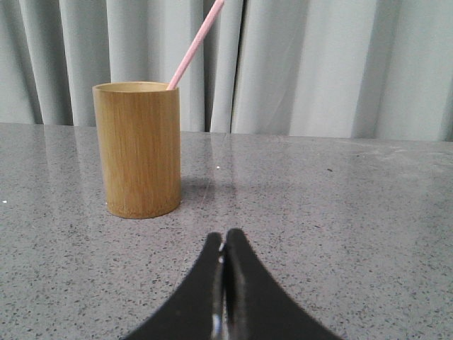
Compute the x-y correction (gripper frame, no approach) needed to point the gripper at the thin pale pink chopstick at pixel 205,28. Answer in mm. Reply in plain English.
Shift 22 mm left and 73 mm up.
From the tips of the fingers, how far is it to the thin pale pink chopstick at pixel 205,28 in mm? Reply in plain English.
Around 259 mm, I'd say.
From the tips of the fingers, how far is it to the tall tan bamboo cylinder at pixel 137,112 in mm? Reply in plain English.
Around 228 mm, I'd say.
